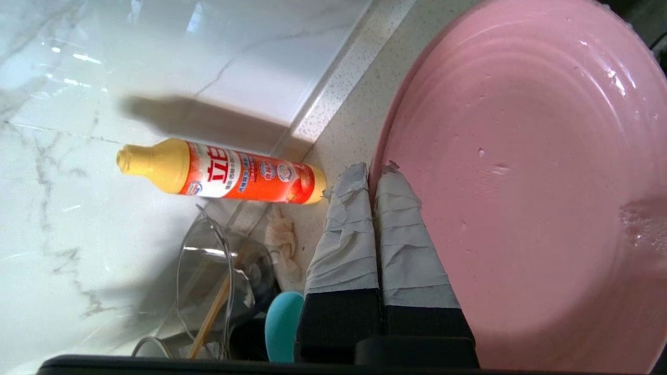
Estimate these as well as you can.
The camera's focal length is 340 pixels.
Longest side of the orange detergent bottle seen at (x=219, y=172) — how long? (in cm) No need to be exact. roughly 24cm
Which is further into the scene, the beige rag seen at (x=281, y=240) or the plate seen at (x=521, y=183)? the beige rag
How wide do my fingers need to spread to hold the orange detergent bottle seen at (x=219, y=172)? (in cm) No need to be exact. roughly 5cm
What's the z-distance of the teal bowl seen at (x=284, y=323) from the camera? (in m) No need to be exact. roughly 0.44m
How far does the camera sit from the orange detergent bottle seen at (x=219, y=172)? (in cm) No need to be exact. roughly 36cm
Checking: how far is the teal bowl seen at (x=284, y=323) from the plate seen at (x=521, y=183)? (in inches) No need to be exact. roughly 14in
